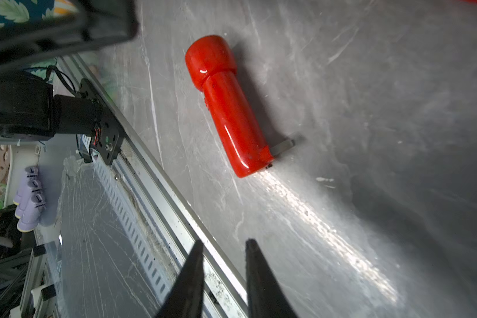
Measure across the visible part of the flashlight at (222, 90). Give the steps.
Physical size ≈ 11.6 cm
Edges: (199, 39), (259, 170)
Size in pixels = sqrt((259 - 199)^2 + (170 - 39)^2) = 144 px
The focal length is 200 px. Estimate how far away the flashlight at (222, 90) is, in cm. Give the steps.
Depth = focal length * physical size / size in pixels = 200 * 11.6 / 144 = 16.1 cm
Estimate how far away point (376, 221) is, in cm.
13.4
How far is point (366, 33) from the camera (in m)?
0.138
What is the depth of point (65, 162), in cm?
48.8
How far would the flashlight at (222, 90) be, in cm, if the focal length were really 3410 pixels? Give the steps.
Depth = focal length * physical size / size in pixels = 3410 * 11.6 / 144 = 274.7 cm
